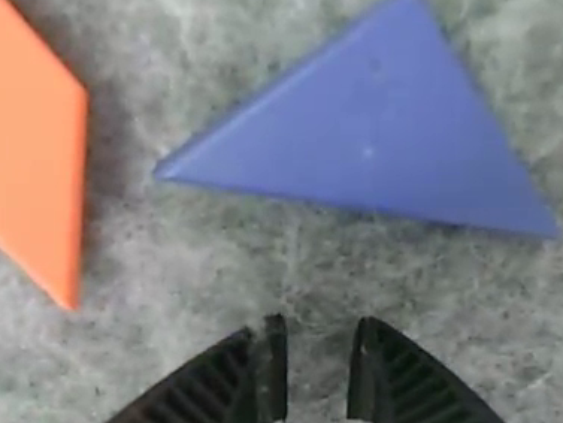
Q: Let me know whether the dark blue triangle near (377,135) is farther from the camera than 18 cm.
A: no
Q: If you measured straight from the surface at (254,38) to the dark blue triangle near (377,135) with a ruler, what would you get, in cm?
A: roughly 2.6 cm
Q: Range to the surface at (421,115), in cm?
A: roughly 10.1 cm
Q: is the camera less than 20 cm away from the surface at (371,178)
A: yes
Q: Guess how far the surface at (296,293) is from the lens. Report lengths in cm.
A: roughly 12.0 cm
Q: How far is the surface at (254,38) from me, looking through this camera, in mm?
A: roughly 110 mm
